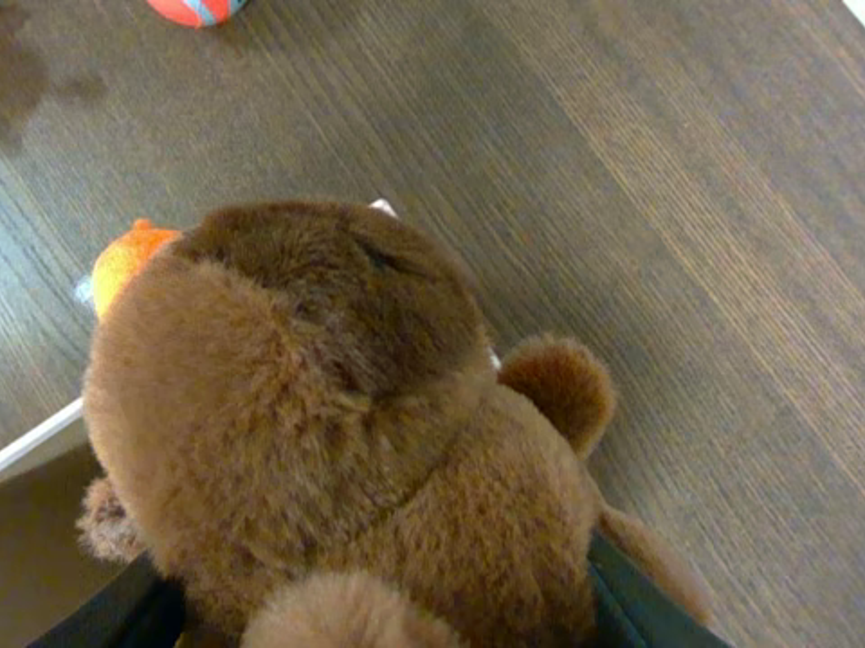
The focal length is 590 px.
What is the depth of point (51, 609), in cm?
20.1
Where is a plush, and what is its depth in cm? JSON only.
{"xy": [350, 485], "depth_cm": 6.6}
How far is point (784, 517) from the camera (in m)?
0.270
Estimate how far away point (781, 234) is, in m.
0.285
